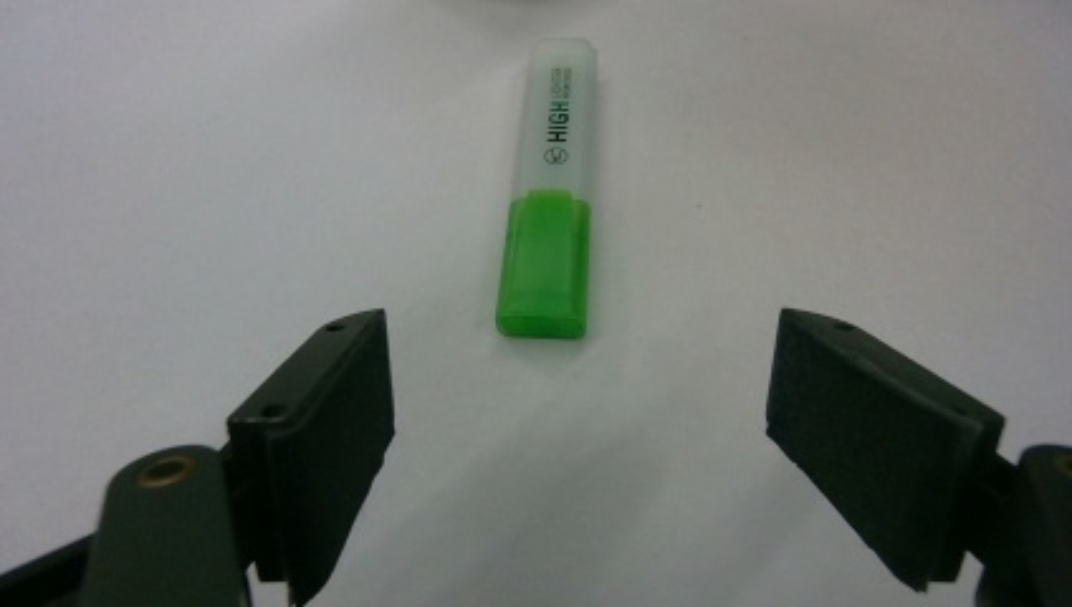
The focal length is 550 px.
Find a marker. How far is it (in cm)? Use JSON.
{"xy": [549, 190], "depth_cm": 17.0}
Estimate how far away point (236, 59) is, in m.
0.236
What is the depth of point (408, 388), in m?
0.150
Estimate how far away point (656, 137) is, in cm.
20.0
